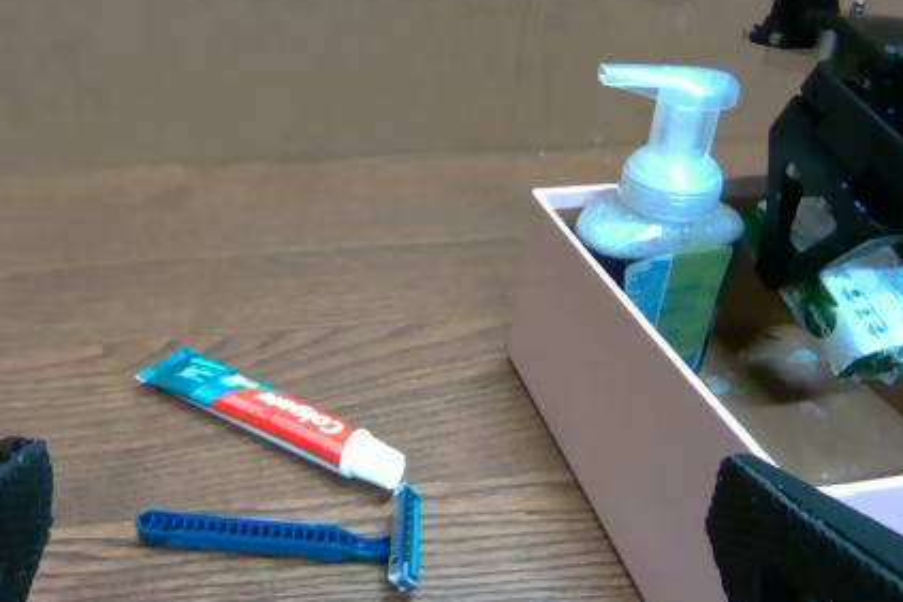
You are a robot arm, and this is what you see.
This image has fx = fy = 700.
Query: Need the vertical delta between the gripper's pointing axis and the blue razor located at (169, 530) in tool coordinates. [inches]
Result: down 6.0 inches
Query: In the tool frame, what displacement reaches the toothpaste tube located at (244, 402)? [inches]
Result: left 2.5 inches, then down 5.7 inches, then forward 7.4 inches
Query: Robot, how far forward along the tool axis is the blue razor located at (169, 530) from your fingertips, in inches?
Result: 4.8 inches
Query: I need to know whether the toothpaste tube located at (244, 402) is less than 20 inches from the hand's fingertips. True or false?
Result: true
